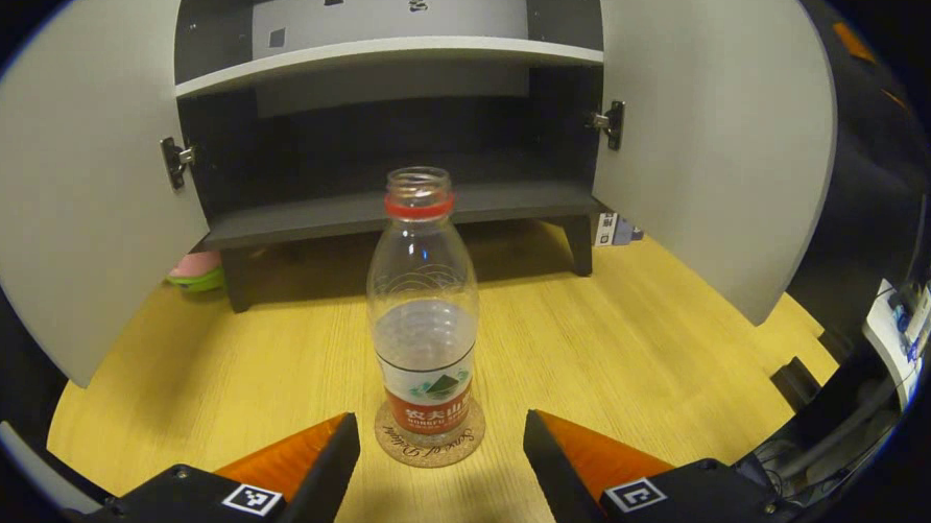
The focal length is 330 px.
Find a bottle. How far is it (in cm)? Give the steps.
Location: (422, 302)
Endpoints: (370, 311), (477, 302)
Size in pixels = √((477 − 370)² + (311 − 302)²) = 107 px
True size ≈ 5.3 cm
Distance = focal length × true size / size in pixels = 330 × 5.3 / 107 = 16.3 cm
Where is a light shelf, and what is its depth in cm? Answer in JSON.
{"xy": [388, 47], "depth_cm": 23.5}
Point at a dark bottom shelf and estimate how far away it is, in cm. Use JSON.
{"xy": [330, 213], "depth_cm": 35.4}
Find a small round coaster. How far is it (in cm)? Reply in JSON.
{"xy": [432, 454], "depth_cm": 22.6}
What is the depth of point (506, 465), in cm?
22.2
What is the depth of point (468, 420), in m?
0.252
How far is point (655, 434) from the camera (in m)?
0.221
